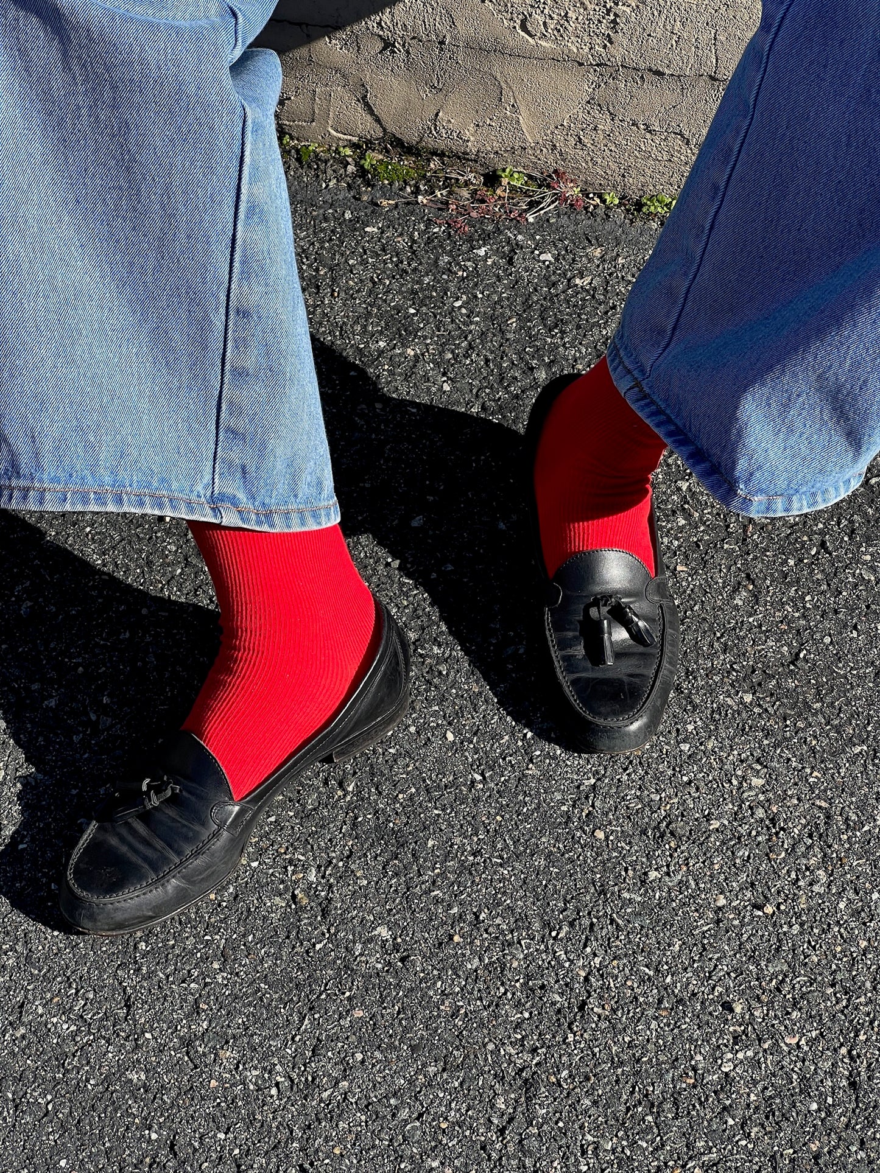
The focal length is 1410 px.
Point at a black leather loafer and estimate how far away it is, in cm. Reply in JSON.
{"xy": [606, 630], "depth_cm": 93.3}
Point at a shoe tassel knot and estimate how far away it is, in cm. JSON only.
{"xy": [622, 617], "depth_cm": 94.4}
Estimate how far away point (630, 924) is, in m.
0.895
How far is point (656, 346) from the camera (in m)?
0.797
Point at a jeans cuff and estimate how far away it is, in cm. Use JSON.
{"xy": [707, 468], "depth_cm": 77.5}
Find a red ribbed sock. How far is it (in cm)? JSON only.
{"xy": [277, 644], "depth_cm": 88.9}
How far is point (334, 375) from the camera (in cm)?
109.1
